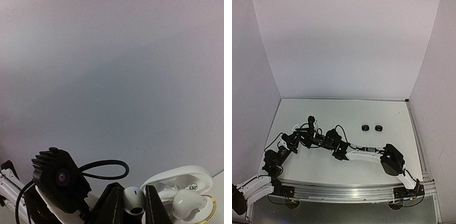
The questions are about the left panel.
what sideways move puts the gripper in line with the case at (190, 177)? Probably 0.035 m right.
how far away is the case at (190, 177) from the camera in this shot Its depth is about 0.092 m.
